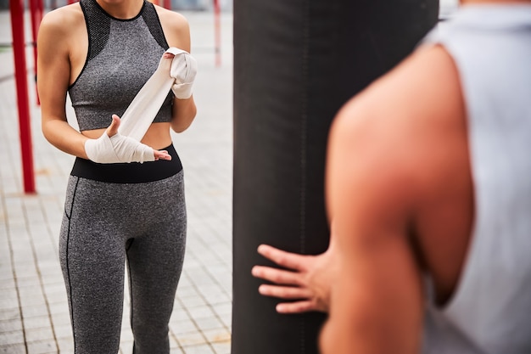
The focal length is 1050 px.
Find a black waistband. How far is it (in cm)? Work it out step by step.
Location: (129, 170)
Opposite edges: (70, 173), (181, 166)
Apparent size = sqrt((181 - 70)^2 + (173 - 166)^2) = 111 px
Physical size: about 27.0 cm
Distance = focal length * physical size / apparent size = 1050 * 27.0 / 111 = 255.4 cm
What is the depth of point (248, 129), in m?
2.17
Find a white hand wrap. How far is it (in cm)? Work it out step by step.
Location: (159, 92)
Opposite edges: (123, 134), (190, 55)
Apparent size = sqrt((190 - 123)^2 + (134 - 55)^2) = 104 px
Physical size: about 25.0 cm
Distance = focal length * physical size / apparent size = 1050 * 25.0 / 104 = 252.4 cm
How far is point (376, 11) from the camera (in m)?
2.03
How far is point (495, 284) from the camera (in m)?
1.58
